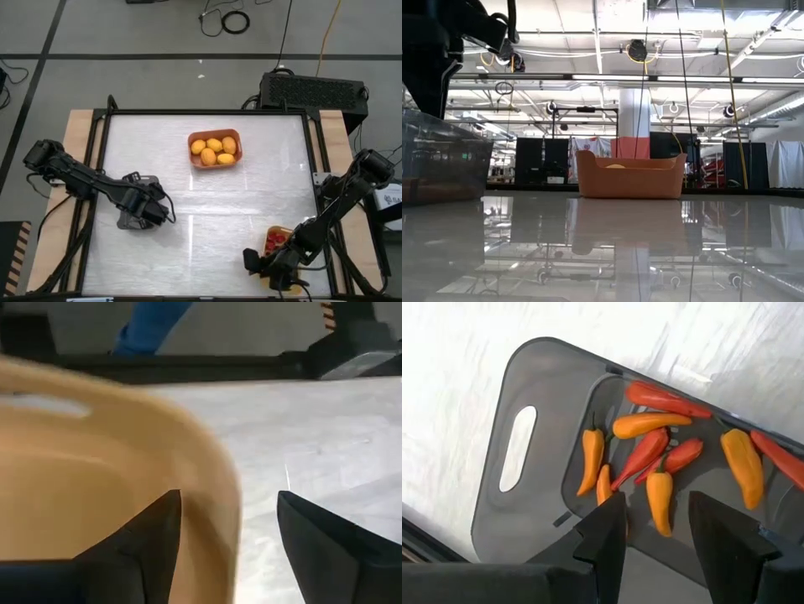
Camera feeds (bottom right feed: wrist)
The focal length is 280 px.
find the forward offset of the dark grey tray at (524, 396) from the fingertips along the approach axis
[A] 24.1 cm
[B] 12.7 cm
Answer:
B
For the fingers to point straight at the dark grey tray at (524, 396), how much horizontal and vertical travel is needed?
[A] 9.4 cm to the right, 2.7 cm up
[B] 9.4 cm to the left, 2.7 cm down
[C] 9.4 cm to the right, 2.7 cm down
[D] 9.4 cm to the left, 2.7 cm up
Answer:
D
